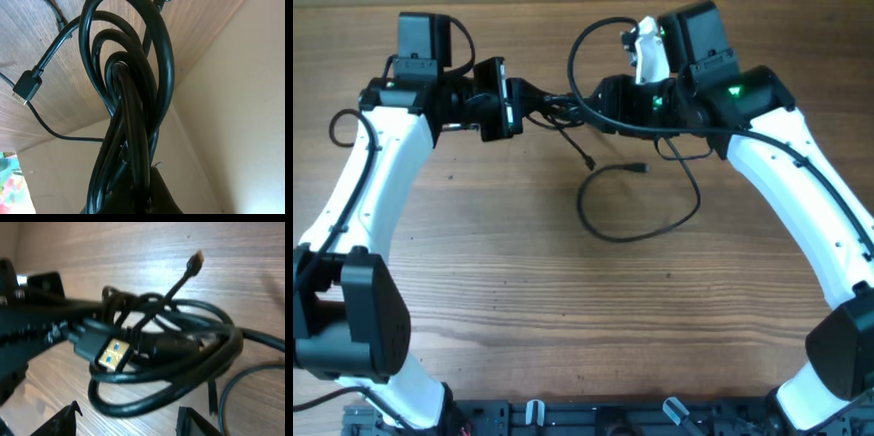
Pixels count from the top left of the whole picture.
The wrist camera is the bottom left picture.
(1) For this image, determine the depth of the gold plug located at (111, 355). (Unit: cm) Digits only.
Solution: 12.5
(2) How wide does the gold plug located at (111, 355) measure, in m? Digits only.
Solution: 0.011
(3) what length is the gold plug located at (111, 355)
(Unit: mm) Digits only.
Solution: 17
